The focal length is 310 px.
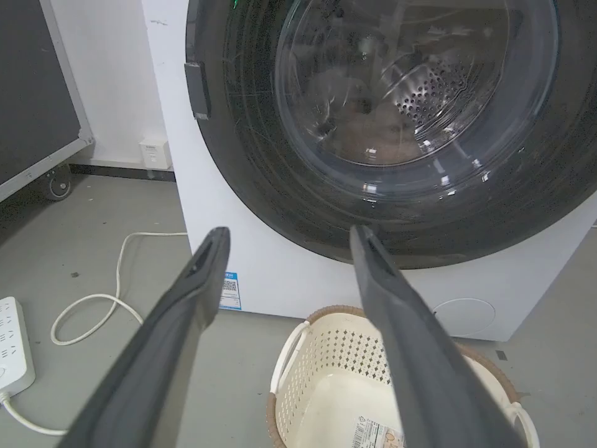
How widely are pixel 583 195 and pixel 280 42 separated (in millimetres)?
392

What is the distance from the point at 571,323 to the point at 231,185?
79.6 cm

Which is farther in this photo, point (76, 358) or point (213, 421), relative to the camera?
point (76, 358)

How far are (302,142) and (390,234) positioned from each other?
7.00 inches

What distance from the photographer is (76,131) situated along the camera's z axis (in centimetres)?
100.4

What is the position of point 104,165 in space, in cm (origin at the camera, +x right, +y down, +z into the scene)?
(-74.6, -22.6, 114.2)

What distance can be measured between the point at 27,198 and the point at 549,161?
56.25 inches

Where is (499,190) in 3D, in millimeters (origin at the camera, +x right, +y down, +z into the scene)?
(246, -41, 369)

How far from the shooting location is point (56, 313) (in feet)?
2.175

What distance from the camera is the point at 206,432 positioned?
485mm

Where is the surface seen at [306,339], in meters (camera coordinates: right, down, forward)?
(0.013, 0.181, 0.478)

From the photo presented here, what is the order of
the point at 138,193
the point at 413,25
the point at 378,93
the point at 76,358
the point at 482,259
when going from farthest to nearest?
the point at 138,193 → the point at 76,358 → the point at 482,259 → the point at 378,93 → the point at 413,25

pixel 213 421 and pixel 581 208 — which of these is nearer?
pixel 581 208

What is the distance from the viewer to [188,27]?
1.040 feet

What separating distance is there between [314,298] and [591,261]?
0.823 meters

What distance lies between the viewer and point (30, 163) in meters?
0.846

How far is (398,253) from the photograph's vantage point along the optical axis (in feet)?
1.423

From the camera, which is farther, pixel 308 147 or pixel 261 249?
pixel 261 249

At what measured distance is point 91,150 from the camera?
1.119 m

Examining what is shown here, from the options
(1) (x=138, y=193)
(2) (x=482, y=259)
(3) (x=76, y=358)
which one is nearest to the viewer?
(2) (x=482, y=259)

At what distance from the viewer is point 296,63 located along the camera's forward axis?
0.368 m

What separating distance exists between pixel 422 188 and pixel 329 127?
161mm

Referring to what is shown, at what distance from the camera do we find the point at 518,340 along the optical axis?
63.4 cm
